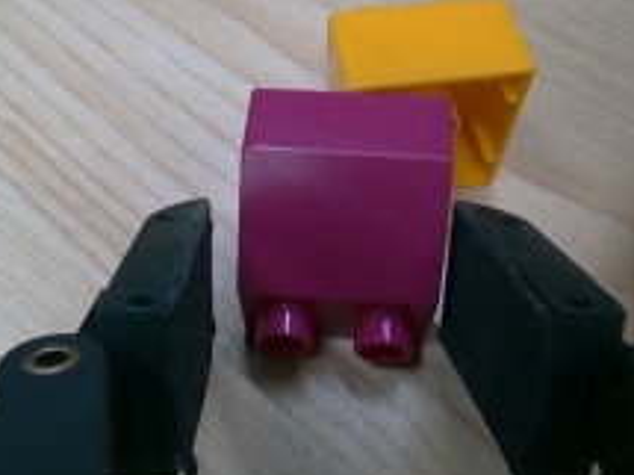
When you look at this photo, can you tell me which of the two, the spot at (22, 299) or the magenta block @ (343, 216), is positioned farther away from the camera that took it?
The spot at (22, 299) is the more distant one.
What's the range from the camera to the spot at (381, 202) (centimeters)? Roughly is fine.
Somewhere near 8 cm.
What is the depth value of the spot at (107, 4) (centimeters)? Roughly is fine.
Roughly 16 cm from the viewpoint.
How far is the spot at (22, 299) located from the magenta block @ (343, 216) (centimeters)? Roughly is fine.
~7 cm
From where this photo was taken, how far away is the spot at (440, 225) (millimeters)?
Looks like 83 mm.
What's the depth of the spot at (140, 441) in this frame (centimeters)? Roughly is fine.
7 cm, roughly.
